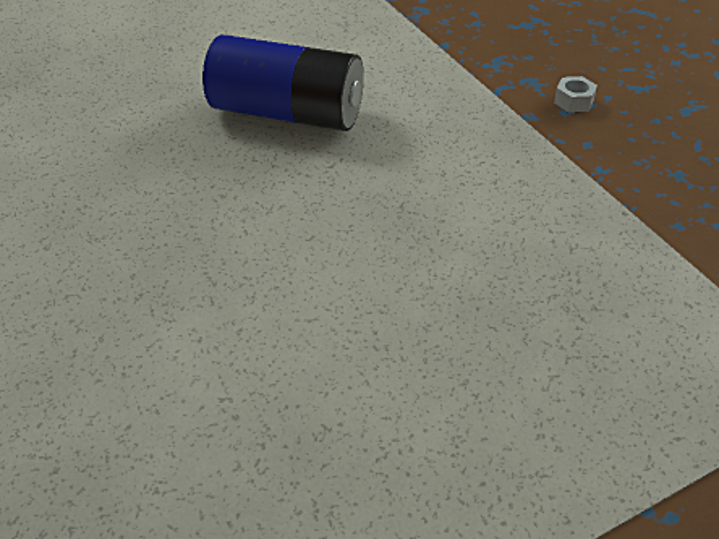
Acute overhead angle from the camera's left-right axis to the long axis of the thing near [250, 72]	18 deg
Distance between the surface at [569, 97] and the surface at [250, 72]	0.112 m
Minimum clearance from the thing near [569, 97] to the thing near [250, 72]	0.069 m
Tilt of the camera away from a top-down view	44 deg
